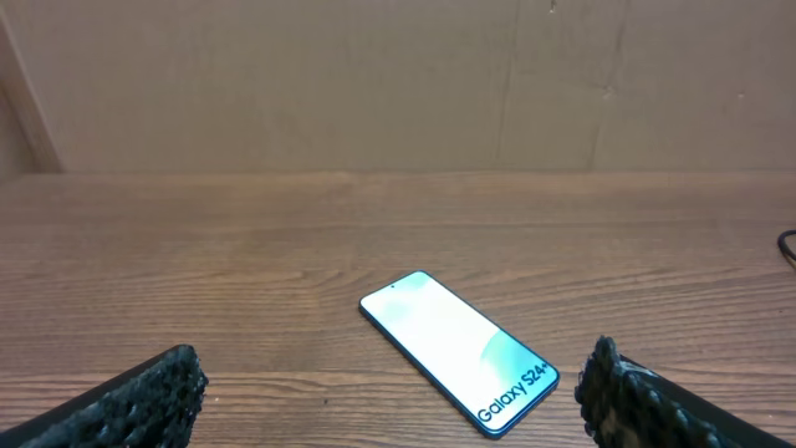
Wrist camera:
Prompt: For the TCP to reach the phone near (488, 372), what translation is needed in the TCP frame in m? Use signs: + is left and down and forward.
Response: [-0.06, 0.15, 0.14]

